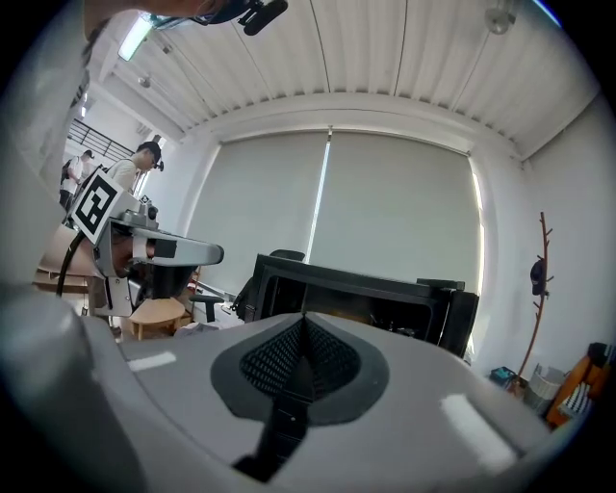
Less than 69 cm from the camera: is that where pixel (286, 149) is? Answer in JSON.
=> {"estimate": false}
